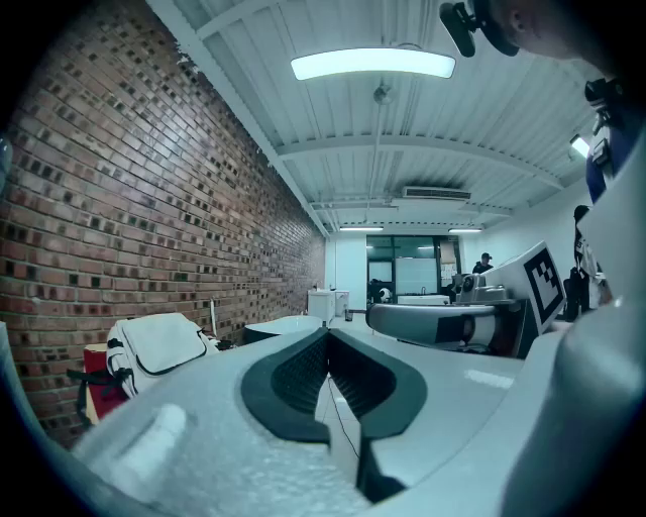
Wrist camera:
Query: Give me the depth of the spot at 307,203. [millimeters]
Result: 2999 millimeters
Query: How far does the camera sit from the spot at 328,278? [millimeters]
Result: 4695 millimeters
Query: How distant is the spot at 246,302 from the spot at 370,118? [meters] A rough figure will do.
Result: 2.44 meters
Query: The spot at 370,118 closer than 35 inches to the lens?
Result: no
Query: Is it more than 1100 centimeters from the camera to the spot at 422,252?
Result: no
